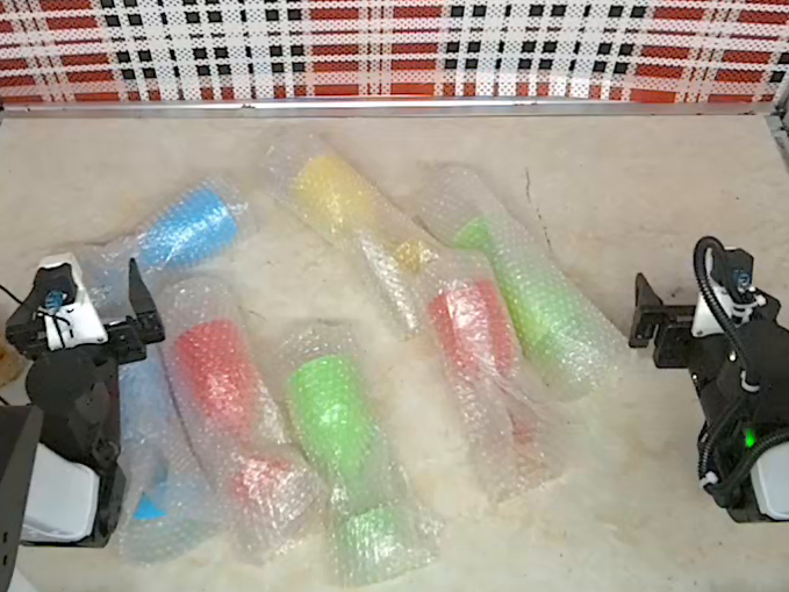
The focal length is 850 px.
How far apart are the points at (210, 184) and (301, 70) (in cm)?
30.2
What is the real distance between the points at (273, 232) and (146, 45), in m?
0.349
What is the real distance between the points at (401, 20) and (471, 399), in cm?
54.6
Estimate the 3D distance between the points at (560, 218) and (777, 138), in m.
0.369
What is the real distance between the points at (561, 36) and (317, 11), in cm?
35.1
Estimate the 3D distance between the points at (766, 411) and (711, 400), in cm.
6.9
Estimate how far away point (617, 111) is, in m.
1.283
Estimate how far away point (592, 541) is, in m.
0.858
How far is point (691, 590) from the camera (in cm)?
82.3
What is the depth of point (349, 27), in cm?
119.9
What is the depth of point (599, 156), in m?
1.199
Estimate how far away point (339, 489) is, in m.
0.814
